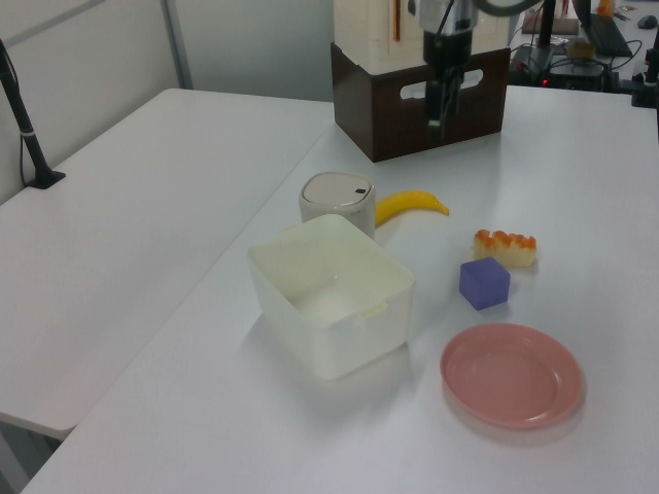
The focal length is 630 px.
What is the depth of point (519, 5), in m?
0.803
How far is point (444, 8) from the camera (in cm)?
90.9
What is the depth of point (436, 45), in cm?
95.6
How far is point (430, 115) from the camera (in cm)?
99.0
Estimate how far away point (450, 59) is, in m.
0.962
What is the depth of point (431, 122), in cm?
101.7
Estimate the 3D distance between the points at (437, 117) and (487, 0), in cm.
21.7
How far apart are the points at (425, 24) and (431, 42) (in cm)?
3.0
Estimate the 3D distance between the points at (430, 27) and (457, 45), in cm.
5.0
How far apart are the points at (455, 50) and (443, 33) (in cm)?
3.2
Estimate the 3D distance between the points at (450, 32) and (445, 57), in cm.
4.2
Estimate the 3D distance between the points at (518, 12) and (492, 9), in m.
0.034
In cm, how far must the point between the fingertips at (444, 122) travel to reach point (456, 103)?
4.7
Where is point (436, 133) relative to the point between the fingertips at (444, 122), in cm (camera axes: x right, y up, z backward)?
-2.2, -2.6, 4.5
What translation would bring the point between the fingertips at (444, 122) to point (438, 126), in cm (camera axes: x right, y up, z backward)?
-2.0, -1.6, 5.6
